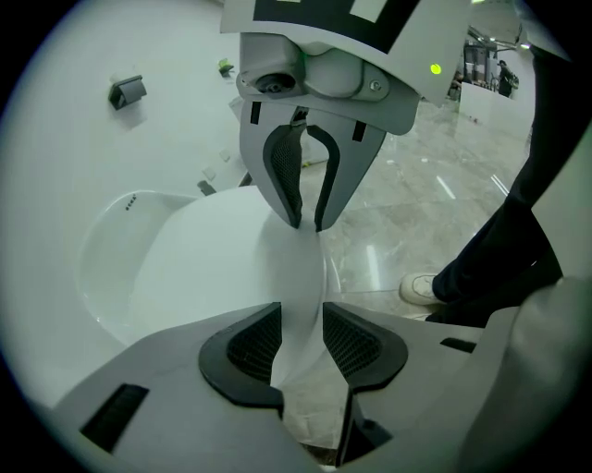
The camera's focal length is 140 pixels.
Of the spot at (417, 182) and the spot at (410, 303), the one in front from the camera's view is the spot at (410, 303).
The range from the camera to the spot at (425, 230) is 50.6 cm.
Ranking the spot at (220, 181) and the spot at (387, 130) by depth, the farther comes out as the spot at (220, 181).
